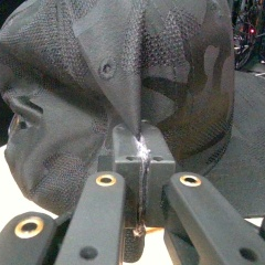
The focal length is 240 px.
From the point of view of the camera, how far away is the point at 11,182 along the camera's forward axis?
409 mm

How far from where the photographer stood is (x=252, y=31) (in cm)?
173.4

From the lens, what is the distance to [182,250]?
73mm

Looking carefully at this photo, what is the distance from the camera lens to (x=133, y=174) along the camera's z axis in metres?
0.08

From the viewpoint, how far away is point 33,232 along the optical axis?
0.181ft

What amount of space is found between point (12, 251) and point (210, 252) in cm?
4.2

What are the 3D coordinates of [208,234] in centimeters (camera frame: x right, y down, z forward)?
(1.7, 2.3, 5.5)

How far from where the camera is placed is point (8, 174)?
426 mm

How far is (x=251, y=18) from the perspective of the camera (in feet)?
5.45

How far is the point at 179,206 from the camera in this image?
69 mm

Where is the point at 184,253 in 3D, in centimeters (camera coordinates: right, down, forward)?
(1.5, 3.6, 7.2)
